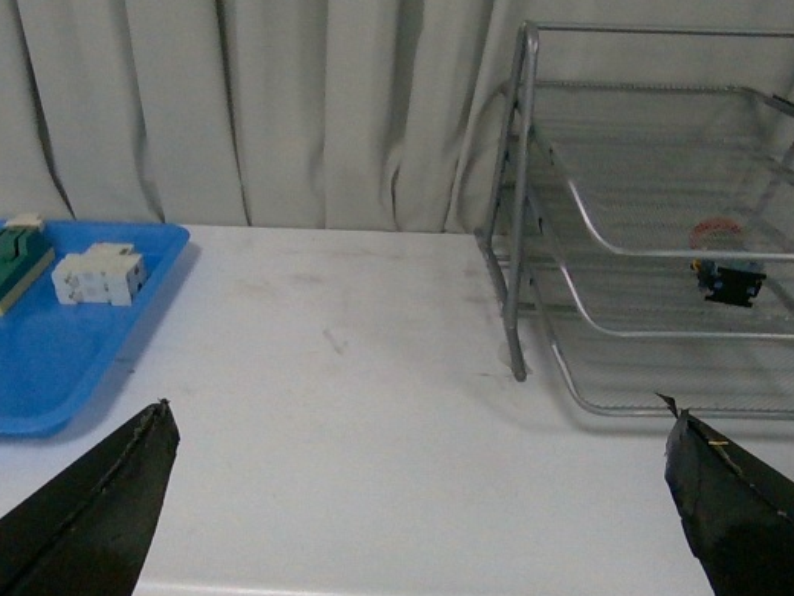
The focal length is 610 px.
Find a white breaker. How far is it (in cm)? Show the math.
Position in the image: (100, 274)
Opposite edges: (51, 275), (147, 275)
Apparent span = 147 − 51 = 96 px
True span ≈ 9.0 cm
Distance = focal length × true span ÷ apparent span = 610 × 9.0 ÷ 96 = 57.2 cm
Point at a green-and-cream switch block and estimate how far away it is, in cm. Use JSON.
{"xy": [2, 272], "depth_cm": 60.7}
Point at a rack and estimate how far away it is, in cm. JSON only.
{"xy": [524, 211], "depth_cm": 51.4}
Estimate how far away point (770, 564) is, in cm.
7.7
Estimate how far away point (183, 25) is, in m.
0.607
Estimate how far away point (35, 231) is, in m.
0.658
